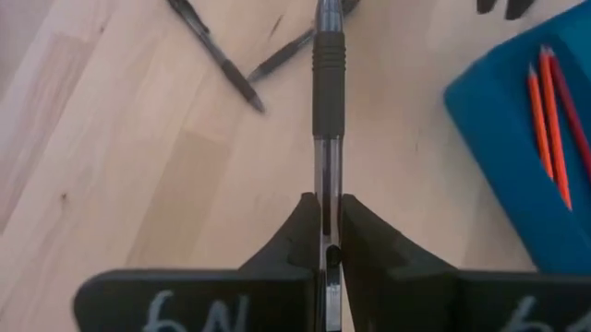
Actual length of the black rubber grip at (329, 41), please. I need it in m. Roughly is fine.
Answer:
0.03 m.
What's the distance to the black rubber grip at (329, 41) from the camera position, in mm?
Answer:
93 mm.
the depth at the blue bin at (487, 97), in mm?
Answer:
240 mm.
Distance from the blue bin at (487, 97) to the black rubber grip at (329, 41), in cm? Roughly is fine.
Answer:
21 cm.
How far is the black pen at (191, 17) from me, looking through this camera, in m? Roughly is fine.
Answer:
0.27 m.
